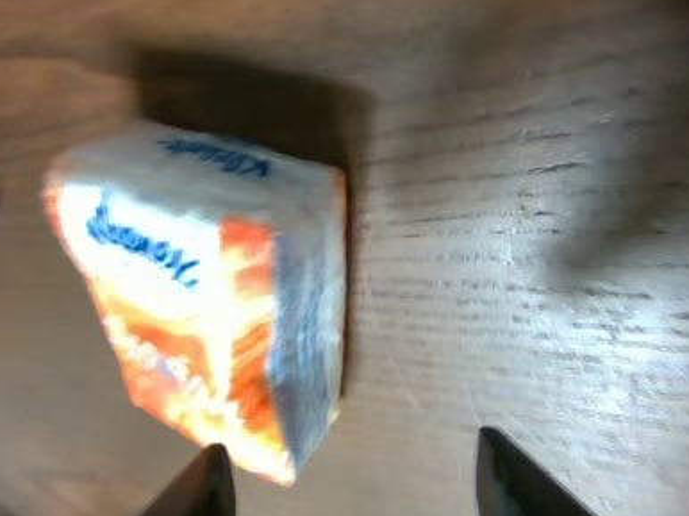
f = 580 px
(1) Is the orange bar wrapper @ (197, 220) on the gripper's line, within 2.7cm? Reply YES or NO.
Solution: NO.
